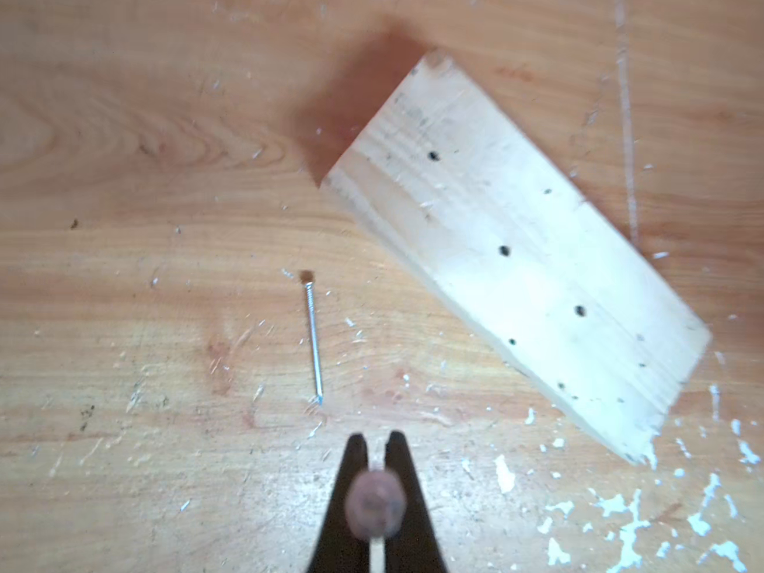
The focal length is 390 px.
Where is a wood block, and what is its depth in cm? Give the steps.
Position in the image: (440, 178)
Endpoints: (377, 114), (677, 397)
Apparent size = √((677 − 377)² + (397 − 114)²) = 412 px
Physical size ≈ 20.1 cm
Depth = focal length × physical size / apparent size = 390 × 20.1 / 412 = 19.0 cm
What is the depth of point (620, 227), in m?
0.245
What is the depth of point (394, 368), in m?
0.211
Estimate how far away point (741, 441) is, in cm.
26.0
